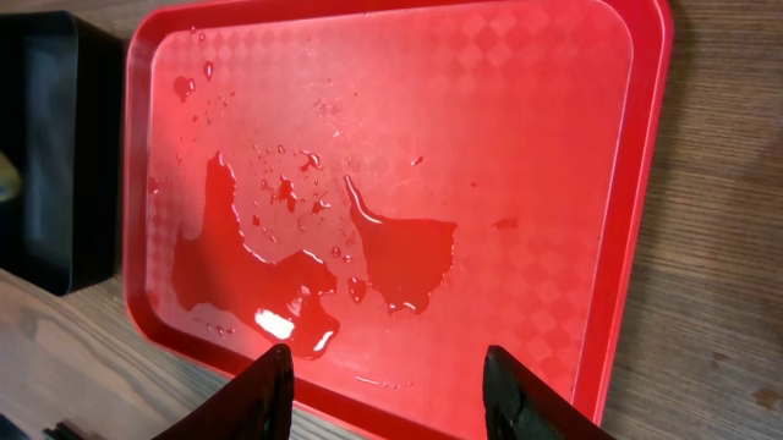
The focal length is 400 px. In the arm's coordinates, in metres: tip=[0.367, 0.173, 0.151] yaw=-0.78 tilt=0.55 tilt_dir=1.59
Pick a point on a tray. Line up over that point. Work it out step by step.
Tray: pixel (389, 148)
Spot straight below the gripper: (494, 263)
Gap right in the picture ≈ -0.070 m
Gap up in the picture ≈ 0.072 m
Picture right, in the arm's axes = (cos(yaw), sin(yaw)) = (cos(-0.78), sin(-0.78)) = (0.711, -0.703)
Picture up, in the arm's axes = (-sin(yaw), cos(yaw)) = (0.703, 0.711)
Move = gap right × picture right + gap up × picture up = -0.070 × (0.711, -0.703) + 0.072 × (0.703, 0.711) = (0.001, 0.100) m
Target = tip + move = (0.367, 0.173) + (0.001, 0.100) = (0.368, 0.273) m
Length of the move = √(0.001² + 0.100²) = 0.100 m
Already lined up (within 0.02 m)? 0.100 ≥ 0.02, so no
